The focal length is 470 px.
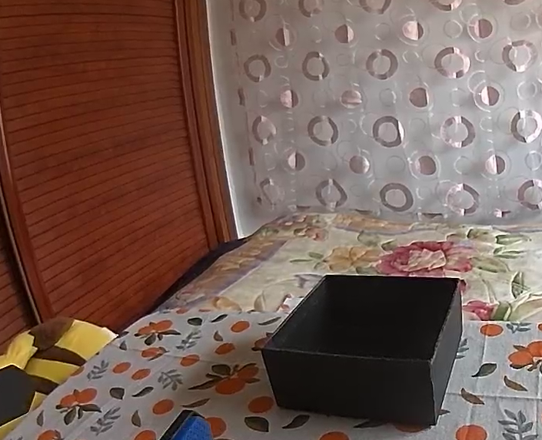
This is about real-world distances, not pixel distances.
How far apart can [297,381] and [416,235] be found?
1.17 m

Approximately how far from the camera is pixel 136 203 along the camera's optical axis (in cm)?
126.9

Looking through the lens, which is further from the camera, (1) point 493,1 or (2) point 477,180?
(2) point 477,180

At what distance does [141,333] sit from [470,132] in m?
1.87

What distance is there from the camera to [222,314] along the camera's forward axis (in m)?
0.54

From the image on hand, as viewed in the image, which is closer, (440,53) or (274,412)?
(274,412)

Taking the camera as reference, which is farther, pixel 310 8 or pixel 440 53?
pixel 310 8

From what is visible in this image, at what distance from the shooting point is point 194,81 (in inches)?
57.77

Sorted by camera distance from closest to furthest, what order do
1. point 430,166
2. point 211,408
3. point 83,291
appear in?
point 211,408 → point 83,291 → point 430,166

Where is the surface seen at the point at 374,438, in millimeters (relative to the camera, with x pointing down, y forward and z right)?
(149, 295, 66)

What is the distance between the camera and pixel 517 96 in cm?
184.6

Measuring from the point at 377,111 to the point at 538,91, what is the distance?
2.462 ft

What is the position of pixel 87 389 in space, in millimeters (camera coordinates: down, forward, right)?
(161, 440, -198)

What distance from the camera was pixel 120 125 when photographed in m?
1.21

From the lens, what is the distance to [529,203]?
6.388ft

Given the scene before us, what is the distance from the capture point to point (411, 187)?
7.174ft

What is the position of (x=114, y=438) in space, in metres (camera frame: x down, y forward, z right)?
(0.173, 0.355, -0.142)

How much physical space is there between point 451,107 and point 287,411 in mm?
1946

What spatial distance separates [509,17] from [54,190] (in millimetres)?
1858

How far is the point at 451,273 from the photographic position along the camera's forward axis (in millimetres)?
1117

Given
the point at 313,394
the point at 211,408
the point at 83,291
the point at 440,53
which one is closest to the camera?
the point at 313,394

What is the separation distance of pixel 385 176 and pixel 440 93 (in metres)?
0.48

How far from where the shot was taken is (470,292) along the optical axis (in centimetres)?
101.0
